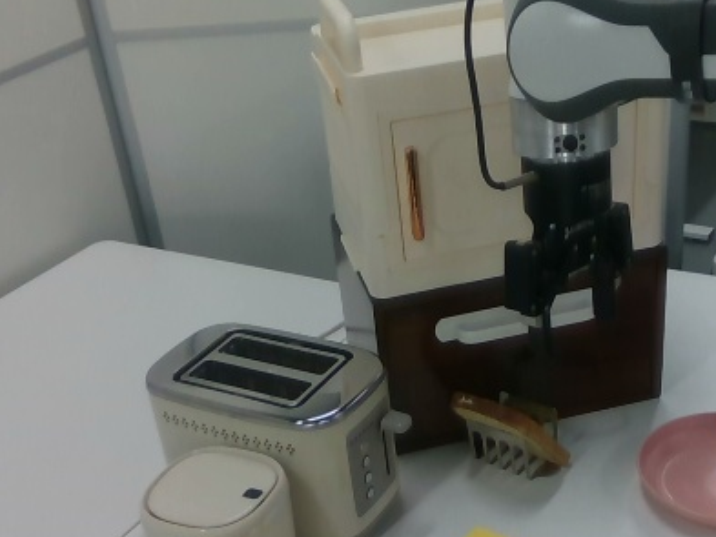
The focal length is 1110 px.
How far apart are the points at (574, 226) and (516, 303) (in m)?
0.08
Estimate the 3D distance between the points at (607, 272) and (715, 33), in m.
0.35
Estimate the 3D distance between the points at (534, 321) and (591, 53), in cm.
28.2
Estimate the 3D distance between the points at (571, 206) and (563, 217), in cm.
1.1
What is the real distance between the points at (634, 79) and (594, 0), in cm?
5.7
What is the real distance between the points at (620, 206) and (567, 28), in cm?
28.1
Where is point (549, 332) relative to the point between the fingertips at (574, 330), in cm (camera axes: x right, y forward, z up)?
-2.8, -4.3, -0.3
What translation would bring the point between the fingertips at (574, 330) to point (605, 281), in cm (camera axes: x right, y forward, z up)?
3.0, 1.0, 4.5
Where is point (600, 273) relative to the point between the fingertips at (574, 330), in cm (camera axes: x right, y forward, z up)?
2.5, 1.3, 5.2
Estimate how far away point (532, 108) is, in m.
0.89
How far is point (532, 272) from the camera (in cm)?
92.3
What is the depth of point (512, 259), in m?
0.93
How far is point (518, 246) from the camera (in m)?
0.92
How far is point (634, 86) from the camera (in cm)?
72.7
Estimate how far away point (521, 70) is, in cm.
76.8
